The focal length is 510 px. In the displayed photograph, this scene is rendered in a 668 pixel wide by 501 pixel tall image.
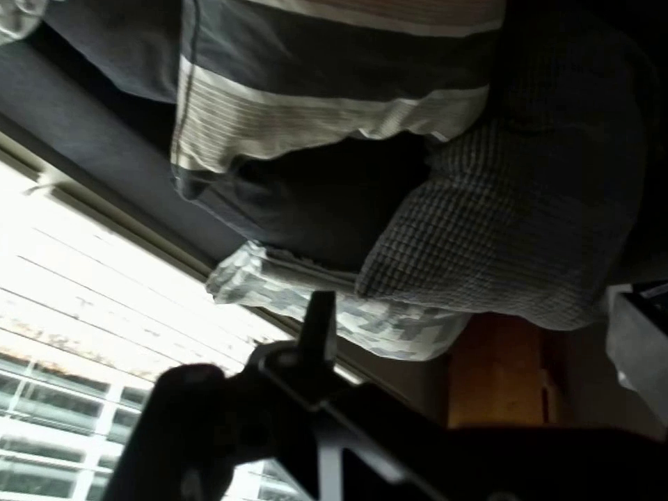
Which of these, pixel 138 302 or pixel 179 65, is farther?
pixel 138 302

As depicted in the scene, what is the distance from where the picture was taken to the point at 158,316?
3.273 feet

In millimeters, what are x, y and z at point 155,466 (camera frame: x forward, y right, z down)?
(85, -29, 35)

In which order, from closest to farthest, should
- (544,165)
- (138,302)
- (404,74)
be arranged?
(404,74), (544,165), (138,302)

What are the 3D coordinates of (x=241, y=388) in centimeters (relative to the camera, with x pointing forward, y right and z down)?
(11.4, -2.0, 3.0)

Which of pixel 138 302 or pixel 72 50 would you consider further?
pixel 138 302

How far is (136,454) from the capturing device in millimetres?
89

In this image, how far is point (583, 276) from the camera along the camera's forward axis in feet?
2.646

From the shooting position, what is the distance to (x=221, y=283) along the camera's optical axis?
3.097ft

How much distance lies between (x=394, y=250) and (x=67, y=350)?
59.7cm

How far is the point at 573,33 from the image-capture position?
69.7 cm

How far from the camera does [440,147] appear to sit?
707 mm

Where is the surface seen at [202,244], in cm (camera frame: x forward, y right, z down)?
(88.2, -22.0, -1.0)

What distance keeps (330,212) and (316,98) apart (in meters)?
0.250

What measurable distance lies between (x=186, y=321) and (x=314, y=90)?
2.276 feet

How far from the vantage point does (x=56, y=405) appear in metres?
0.905

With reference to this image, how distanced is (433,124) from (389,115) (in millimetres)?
109

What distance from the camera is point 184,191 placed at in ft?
1.741

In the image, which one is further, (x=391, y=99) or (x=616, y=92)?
(x=616, y=92)

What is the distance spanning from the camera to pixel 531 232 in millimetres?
712

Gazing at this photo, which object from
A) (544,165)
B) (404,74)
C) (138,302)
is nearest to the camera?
(404,74)

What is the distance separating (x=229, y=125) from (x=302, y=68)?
0.279 ft

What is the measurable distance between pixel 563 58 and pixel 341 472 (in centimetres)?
73.7
